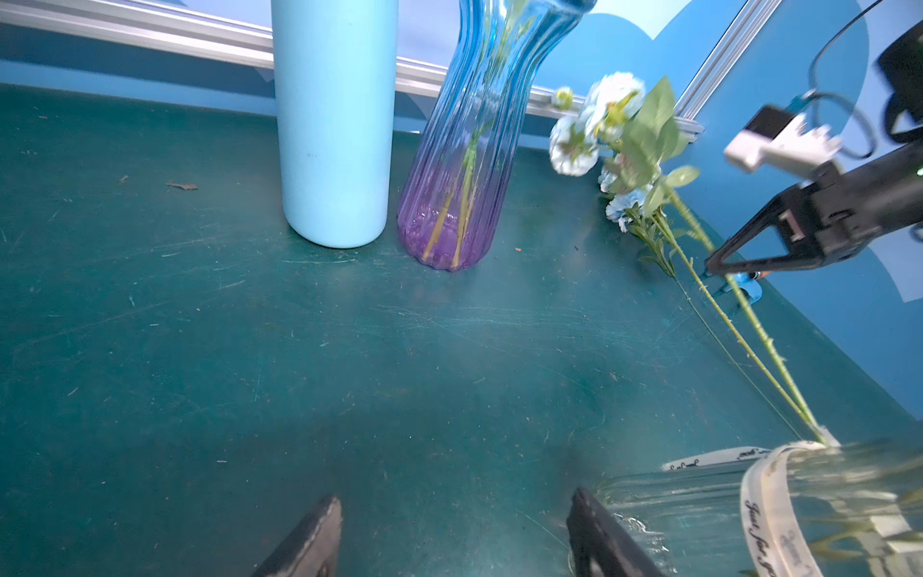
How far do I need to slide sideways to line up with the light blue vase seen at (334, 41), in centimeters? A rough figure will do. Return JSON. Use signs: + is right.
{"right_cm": -7}
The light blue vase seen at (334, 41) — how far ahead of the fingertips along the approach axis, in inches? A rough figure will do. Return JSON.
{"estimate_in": 7}
